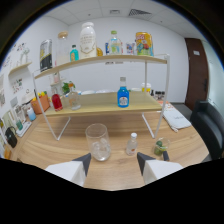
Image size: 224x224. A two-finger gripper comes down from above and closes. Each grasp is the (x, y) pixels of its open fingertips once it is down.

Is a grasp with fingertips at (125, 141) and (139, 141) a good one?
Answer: Yes

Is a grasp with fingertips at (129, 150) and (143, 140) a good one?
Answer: No

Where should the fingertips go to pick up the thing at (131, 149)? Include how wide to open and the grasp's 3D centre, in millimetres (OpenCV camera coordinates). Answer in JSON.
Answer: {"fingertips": [[125, 142], [139, 141]], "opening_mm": 50, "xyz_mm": [68, 97, 272]}

